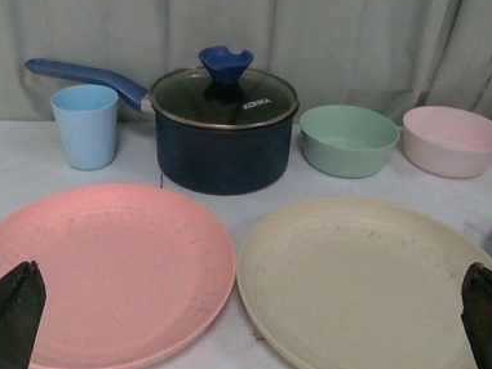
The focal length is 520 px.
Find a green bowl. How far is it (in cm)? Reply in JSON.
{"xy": [363, 138], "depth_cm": 66.2}
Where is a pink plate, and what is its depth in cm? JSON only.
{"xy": [136, 261], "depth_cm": 48.6}
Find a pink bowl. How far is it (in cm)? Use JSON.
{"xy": [460, 150], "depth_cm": 58.9}
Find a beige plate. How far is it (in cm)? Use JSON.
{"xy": [351, 280], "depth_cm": 45.6}
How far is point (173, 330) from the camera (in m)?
0.404
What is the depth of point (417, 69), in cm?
66.4
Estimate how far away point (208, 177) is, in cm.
56.8
